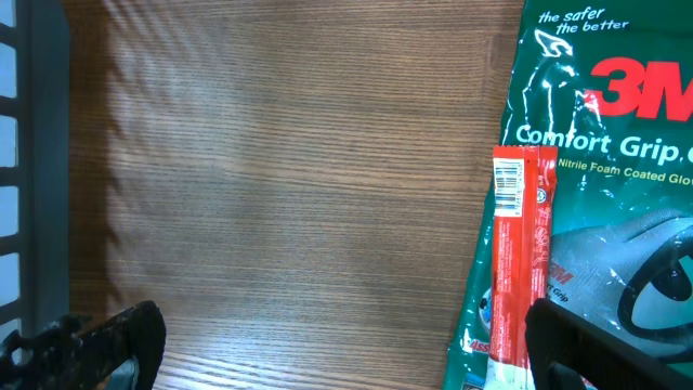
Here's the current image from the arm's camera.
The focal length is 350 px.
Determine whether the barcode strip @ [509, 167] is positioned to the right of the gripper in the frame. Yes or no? Yes
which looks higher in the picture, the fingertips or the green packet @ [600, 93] The green packet @ [600, 93] is higher in the picture.
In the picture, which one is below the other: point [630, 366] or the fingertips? In the picture, point [630, 366] is below the fingertips.
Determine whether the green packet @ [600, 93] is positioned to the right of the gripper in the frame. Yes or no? Yes
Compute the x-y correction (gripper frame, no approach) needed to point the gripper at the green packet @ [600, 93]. You'd move 13.3cm to the right and 4.0cm up.
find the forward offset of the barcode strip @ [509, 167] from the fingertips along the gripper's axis Around 11.0cm to go.
